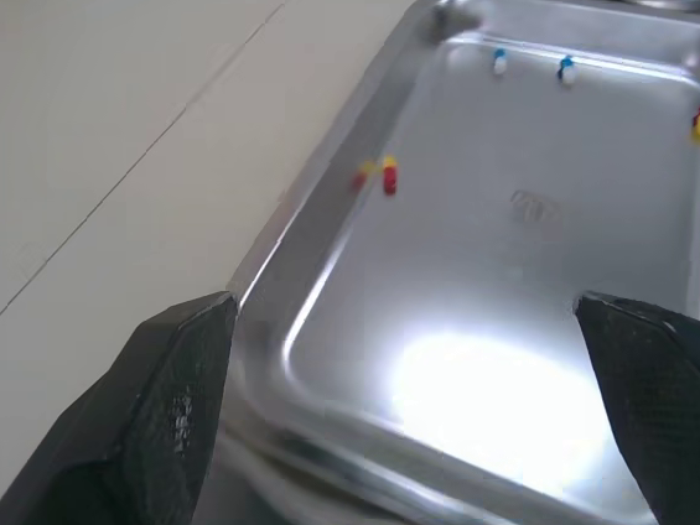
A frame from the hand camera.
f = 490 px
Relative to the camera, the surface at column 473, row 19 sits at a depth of 312 mm.
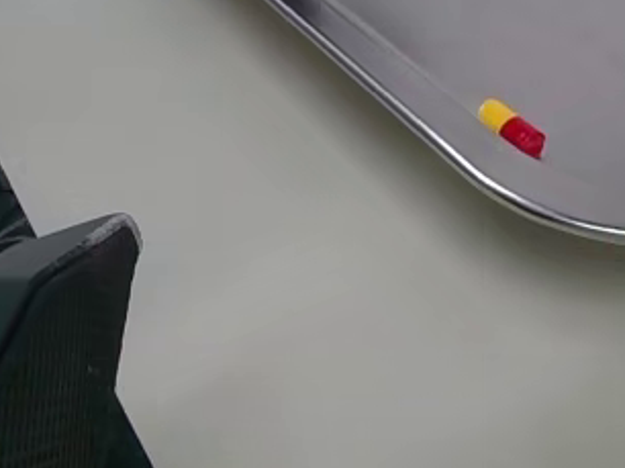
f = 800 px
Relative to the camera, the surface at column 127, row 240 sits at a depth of 98 mm.
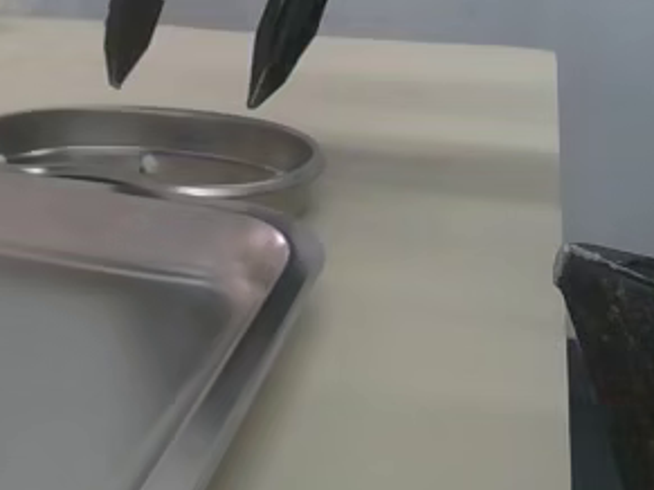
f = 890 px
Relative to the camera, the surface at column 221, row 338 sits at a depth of 278 mm.
